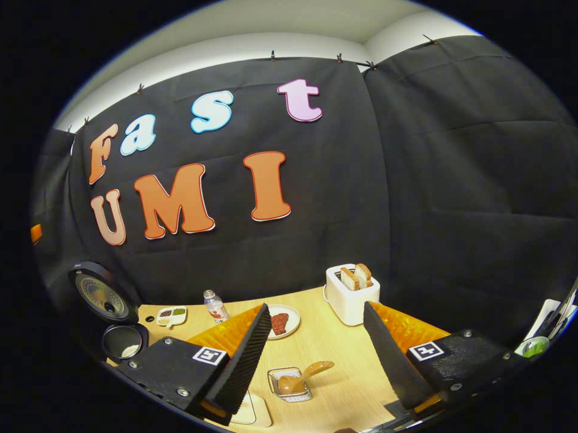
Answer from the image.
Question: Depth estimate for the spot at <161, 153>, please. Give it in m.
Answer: 0.665 metres

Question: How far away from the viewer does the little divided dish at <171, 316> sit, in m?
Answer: 0.610 metres

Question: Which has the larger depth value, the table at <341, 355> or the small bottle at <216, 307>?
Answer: The small bottle

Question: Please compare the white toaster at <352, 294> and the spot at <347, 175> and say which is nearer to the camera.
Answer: The white toaster at <352, 294>

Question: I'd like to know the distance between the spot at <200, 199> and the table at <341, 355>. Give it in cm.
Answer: 77.7 centimetres

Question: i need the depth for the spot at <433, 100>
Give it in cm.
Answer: 45.5 centimetres

